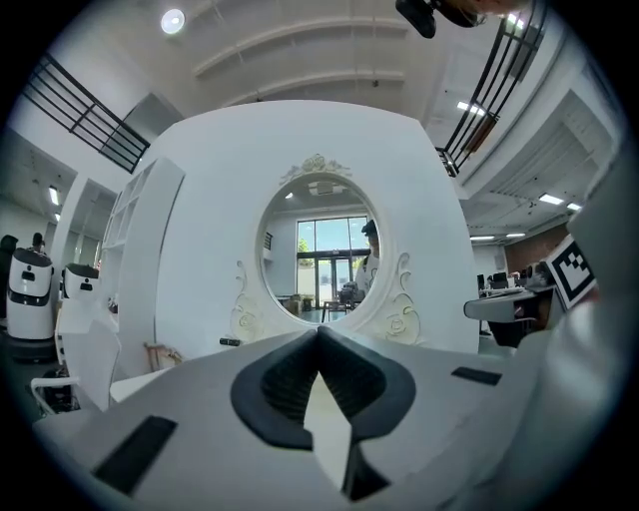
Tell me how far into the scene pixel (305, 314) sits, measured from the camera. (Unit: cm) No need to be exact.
52 cm
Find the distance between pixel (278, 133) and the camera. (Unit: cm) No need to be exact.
76 cm
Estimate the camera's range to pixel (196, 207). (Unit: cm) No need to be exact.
72 cm
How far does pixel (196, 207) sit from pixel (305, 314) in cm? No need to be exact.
85 cm
